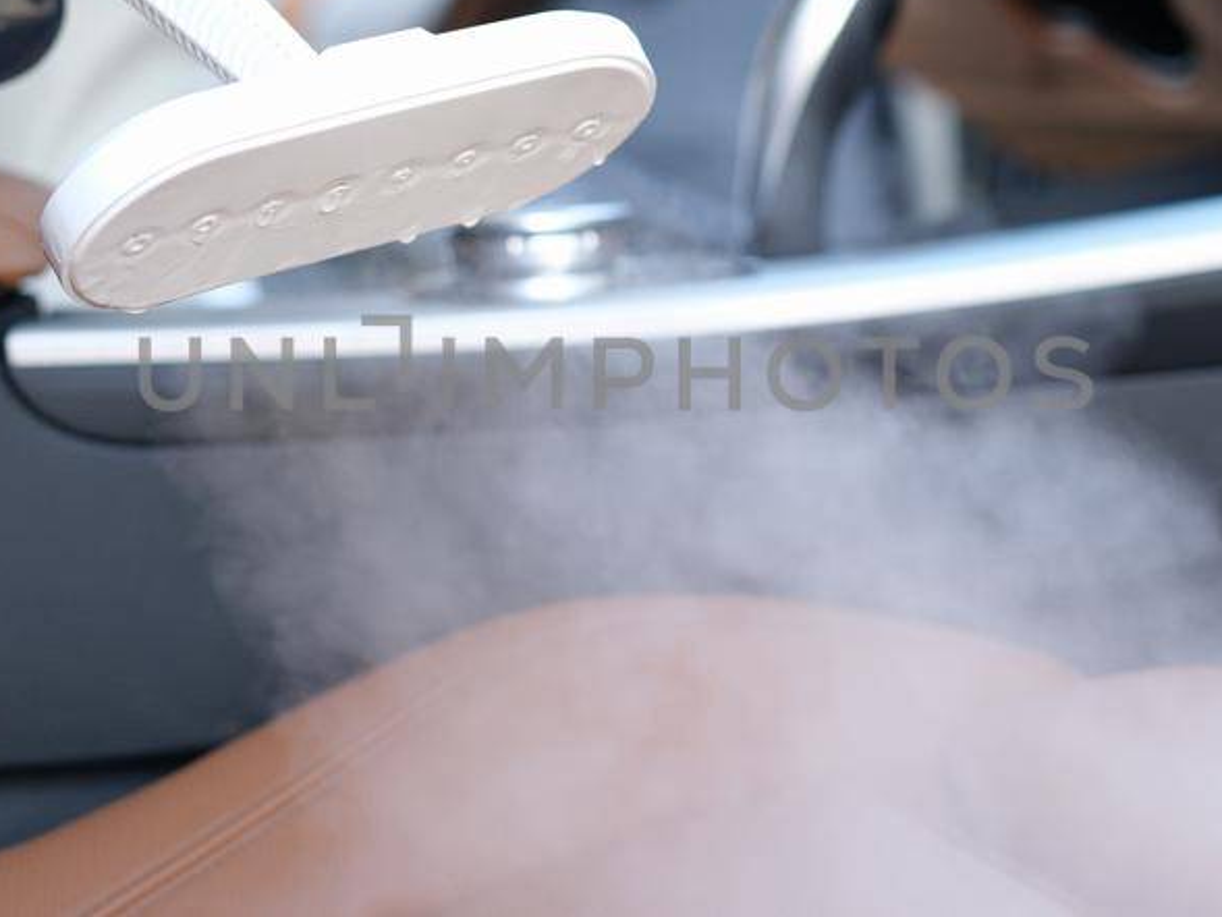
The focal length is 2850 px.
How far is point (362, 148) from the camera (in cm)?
57.4
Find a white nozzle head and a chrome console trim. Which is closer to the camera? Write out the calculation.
White nozzle head: pixel (343, 158), depth ≈ 57.5 cm
Chrome console trim: pixel (756, 291), depth ≈ 82.1 cm
Comparison: 57.5 < 82.1
Closer: white nozzle head
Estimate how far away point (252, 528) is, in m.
0.79
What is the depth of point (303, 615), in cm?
80.1
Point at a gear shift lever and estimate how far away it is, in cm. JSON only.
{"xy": [816, 77], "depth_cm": 107.6}
